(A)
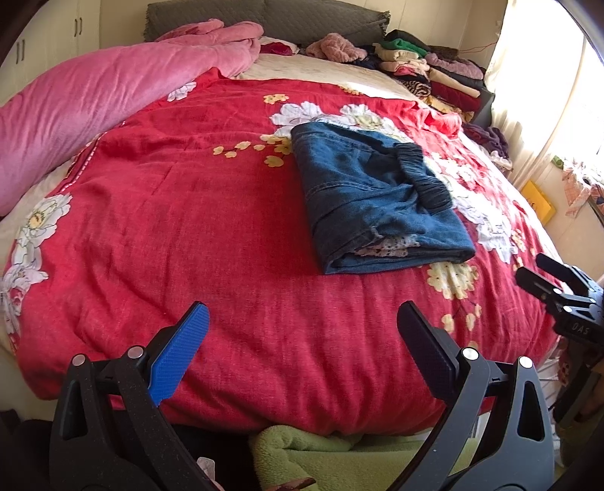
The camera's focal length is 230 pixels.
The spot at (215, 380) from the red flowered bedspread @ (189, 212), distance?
14.8 cm

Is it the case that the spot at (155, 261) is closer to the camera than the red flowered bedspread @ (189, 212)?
yes

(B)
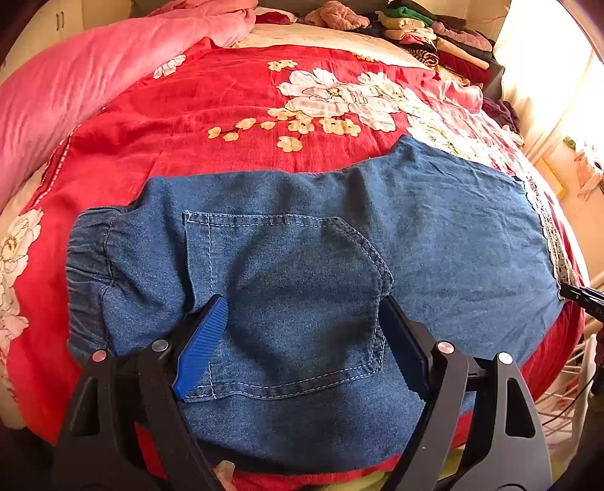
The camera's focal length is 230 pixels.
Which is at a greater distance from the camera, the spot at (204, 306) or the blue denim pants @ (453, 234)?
the blue denim pants @ (453, 234)

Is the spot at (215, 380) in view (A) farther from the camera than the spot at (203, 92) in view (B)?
no

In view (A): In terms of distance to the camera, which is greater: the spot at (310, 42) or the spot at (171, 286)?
the spot at (310, 42)

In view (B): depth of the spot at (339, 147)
20.2 cm

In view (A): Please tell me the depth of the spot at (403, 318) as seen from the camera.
10.2 cm

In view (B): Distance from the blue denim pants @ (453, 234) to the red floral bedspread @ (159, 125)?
30.8 cm

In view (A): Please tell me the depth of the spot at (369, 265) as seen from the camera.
18.7 cm

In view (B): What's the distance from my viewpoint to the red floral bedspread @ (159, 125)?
20.0 cm

